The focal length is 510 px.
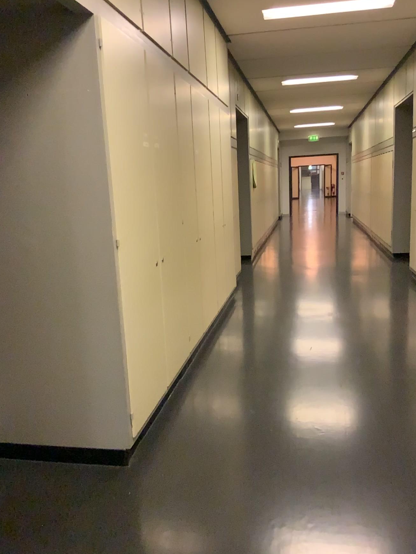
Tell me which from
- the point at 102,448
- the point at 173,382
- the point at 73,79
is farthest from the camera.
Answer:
the point at 173,382

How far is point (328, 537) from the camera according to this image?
2003 millimetres

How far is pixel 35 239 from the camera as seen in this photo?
244 centimetres

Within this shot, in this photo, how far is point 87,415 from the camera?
2.57 metres

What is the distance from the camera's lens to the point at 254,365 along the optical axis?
387 cm

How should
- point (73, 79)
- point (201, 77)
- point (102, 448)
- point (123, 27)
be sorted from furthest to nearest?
point (201, 77), point (102, 448), point (123, 27), point (73, 79)

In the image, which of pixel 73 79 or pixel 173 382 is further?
pixel 173 382

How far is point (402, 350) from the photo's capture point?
396 centimetres

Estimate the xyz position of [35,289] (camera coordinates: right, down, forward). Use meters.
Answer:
(-0.84, 0.06, 2.49)

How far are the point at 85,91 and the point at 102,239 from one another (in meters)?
0.67

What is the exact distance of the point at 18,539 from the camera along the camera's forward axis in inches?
82.2

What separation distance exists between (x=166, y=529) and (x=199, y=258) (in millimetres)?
2484

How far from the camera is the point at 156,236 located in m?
3.02

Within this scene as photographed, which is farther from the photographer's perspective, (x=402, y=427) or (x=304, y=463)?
(x=402, y=427)

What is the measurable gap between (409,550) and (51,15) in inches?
103

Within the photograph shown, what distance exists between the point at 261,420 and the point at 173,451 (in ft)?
1.92

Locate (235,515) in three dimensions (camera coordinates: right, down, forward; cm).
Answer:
(12, 101, 216)

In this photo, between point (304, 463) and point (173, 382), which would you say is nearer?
point (304, 463)

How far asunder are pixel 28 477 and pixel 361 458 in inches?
65.0

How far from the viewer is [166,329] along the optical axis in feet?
10.5

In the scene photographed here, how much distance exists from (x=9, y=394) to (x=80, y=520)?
0.79 m

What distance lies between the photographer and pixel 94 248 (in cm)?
240

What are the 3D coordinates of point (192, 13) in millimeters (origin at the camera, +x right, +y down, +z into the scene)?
(-125, -2146, 4100)
